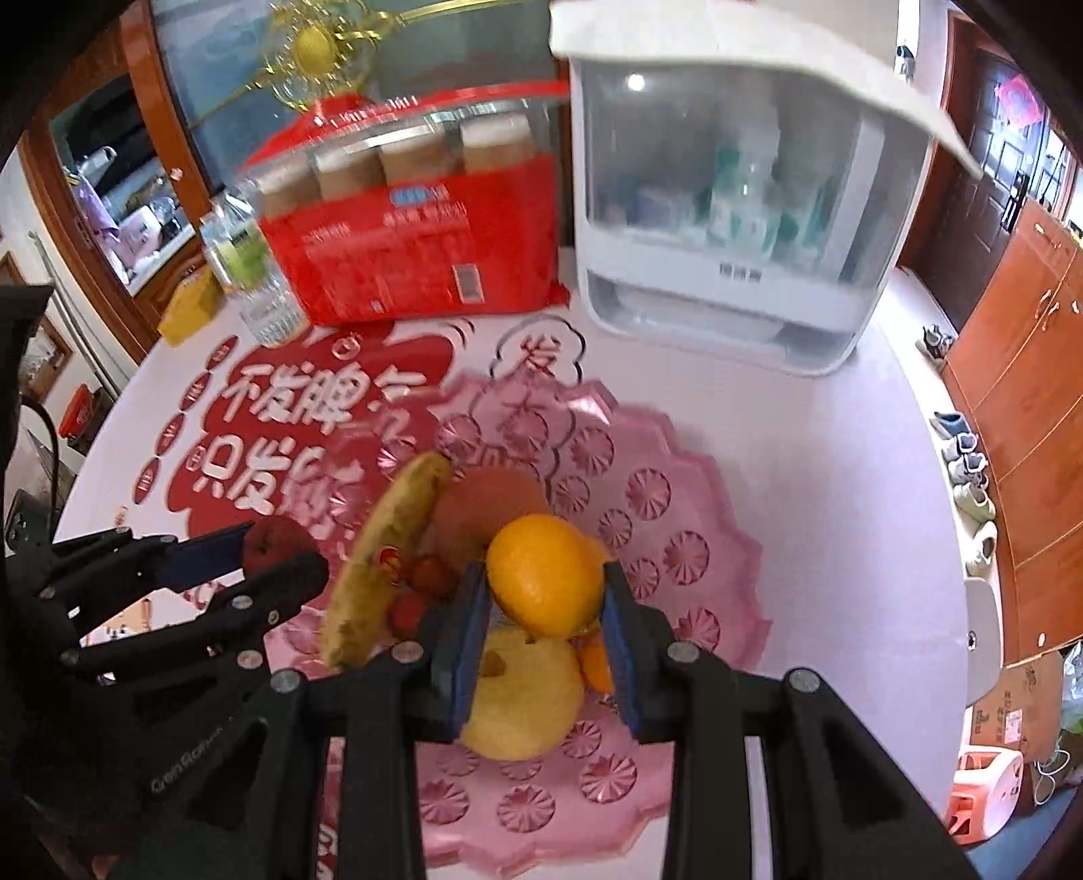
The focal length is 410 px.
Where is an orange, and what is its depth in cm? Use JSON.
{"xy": [543, 569], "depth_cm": 10.3}
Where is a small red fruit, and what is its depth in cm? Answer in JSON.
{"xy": [407, 609], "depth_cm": 21.5}
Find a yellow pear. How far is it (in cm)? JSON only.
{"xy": [528, 698], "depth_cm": 15.9}
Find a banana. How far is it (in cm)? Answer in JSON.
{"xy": [363, 594], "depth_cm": 20.1}
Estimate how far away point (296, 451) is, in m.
0.32
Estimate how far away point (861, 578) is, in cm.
22.8
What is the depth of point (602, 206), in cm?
25.2
